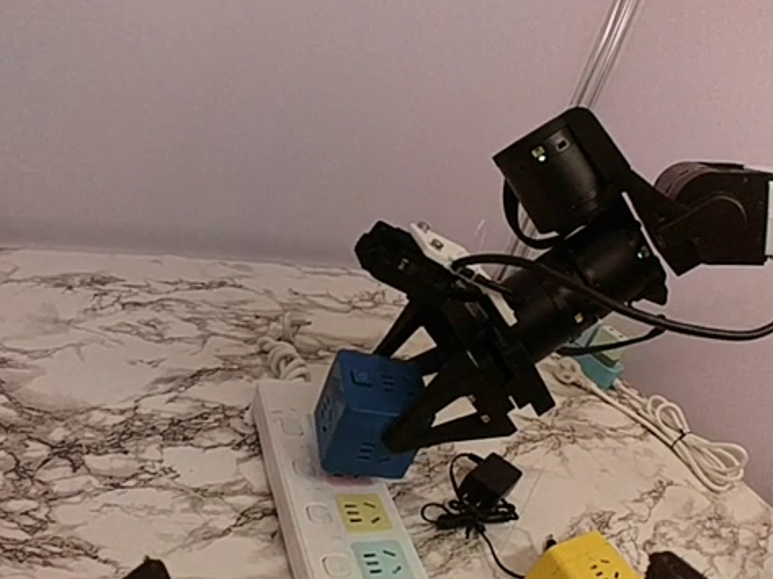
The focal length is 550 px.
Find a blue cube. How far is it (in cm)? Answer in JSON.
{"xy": [370, 388], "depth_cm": 34.0}
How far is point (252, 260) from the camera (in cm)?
74.0
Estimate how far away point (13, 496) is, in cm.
27.5
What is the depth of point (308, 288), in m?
0.691
